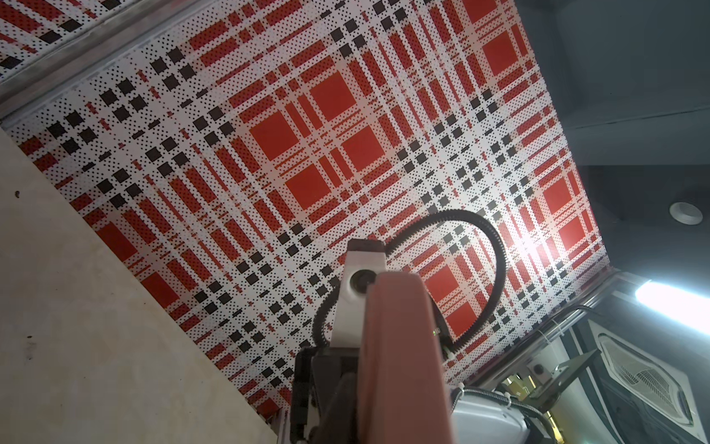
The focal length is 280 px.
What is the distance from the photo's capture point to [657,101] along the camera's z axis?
1.811 metres

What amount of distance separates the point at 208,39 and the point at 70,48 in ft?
0.655

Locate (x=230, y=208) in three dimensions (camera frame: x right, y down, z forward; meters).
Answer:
(-0.248, -0.025, 0.601)

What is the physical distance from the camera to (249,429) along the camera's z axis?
0.555 meters

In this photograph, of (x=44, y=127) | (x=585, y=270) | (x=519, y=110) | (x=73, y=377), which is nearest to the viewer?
(x=73, y=377)

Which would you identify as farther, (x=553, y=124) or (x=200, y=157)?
(x=553, y=124)

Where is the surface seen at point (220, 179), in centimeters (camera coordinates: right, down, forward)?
(-26.1, -7.8, 59.1)

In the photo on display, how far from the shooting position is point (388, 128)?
0.613m

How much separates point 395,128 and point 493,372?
65.1 centimetres

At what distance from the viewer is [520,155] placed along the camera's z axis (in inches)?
26.05

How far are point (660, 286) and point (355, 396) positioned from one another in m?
0.927

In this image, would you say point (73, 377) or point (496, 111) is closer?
point (73, 377)

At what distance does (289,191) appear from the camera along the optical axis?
61.0 centimetres

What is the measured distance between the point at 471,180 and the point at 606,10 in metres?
2.579

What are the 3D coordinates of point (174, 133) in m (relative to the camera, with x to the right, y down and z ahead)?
(-0.334, -0.154, 0.568)

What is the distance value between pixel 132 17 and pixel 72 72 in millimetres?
133

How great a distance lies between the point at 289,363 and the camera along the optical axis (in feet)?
2.207

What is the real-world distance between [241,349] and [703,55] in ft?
9.608

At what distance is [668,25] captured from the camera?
172.1cm

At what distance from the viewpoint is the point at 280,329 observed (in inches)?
25.84

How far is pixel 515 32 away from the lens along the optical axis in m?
0.613

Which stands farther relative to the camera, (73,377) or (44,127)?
(44,127)

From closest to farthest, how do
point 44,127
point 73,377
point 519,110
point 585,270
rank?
point 73,377 < point 44,127 < point 519,110 < point 585,270
